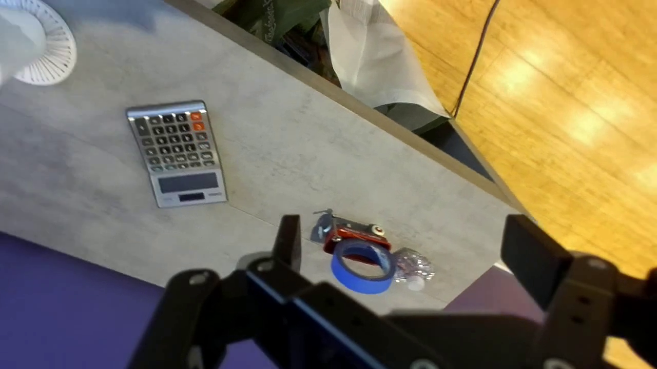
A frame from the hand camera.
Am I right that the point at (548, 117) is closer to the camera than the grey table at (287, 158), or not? no
